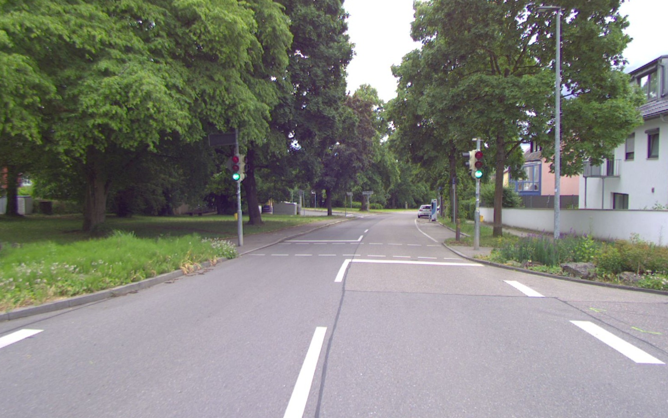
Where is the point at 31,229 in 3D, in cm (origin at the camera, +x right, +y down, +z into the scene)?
(-1460, 93, 2132)

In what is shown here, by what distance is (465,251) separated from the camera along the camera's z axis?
1370 cm

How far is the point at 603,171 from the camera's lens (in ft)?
84.9

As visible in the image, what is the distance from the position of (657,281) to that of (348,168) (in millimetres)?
38107

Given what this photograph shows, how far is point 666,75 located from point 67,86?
25.1 metres

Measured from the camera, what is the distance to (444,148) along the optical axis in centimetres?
3236

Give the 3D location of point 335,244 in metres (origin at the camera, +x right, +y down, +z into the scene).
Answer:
(0.03, 1.19, 15.97)

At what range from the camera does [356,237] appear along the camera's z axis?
18.9 m

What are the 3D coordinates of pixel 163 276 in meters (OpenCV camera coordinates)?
(-3.11, 1.18, 8.15)

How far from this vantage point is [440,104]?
636 inches

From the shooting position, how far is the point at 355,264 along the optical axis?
10357 millimetres

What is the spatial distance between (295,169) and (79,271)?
919 inches

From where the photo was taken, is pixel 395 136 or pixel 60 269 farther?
pixel 395 136

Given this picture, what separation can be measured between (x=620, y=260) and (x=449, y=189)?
2424cm

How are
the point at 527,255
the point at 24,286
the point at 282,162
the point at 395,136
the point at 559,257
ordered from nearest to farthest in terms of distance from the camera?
the point at 24,286, the point at 559,257, the point at 527,255, the point at 282,162, the point at 395,136

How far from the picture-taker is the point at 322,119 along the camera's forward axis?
2106 centimetres

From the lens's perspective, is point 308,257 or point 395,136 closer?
point 308,257

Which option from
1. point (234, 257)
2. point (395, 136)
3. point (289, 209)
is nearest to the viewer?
point (234, 257)

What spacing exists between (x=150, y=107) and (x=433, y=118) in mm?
10477

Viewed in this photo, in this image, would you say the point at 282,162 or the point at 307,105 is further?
the point at 282,162

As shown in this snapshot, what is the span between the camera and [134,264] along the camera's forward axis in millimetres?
7592

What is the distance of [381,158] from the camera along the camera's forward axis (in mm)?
72390

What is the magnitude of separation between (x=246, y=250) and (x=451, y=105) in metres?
8.52
